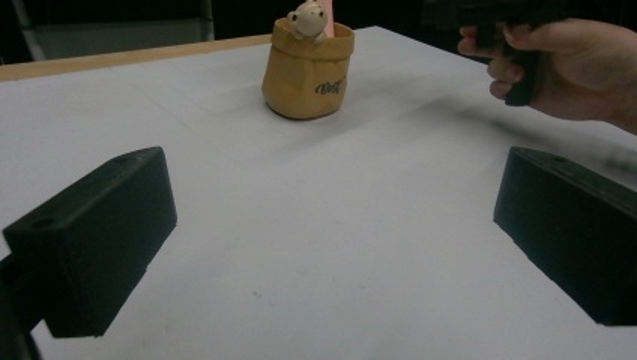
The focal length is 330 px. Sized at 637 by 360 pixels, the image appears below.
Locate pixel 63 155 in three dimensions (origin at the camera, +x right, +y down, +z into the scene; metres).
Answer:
(-0.180, -0.018, 0.228)

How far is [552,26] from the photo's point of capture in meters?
0.271

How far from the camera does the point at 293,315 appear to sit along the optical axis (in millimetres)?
159

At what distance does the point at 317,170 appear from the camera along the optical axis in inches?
10.16

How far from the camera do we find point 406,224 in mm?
222

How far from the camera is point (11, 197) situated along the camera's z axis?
0.191 meters

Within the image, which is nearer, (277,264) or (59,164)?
(277,264)

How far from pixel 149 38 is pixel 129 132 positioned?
1610 mm

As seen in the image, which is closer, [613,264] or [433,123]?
[613,264]

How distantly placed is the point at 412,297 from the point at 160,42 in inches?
71.81

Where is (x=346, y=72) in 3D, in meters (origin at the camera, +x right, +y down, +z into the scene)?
(0.027, -0.105, 0.317)

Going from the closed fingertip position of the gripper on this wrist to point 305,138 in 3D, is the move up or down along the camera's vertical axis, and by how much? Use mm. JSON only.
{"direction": "up", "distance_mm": 33}

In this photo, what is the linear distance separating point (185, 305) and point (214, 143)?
145 mm

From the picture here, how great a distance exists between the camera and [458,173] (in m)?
0.284

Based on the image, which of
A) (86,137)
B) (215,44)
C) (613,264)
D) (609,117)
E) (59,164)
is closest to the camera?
(613,264)

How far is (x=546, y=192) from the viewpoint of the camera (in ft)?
0.248

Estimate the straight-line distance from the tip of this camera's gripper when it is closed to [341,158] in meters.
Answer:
0.170

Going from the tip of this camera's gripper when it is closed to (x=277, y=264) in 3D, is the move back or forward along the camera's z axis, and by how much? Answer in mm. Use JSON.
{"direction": "forward", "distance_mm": 73}

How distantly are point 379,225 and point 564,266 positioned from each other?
14.7 cm

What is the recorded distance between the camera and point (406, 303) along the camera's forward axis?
0.566ft

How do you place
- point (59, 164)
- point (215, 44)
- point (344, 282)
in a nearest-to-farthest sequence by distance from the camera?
point (344, 282)
point (59, 164)
point (215, 44)

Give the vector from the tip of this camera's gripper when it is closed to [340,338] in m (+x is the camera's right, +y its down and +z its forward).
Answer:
(0.005, 0.079, 0.045)

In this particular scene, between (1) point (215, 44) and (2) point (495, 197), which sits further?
(1) point (215, 44)

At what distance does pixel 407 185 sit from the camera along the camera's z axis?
258 millimetres

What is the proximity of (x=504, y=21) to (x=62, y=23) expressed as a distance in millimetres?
1673

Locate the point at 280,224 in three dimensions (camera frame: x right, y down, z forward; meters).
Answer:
(-0.024, 0.027, 0.205)

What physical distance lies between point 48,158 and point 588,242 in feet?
0.950
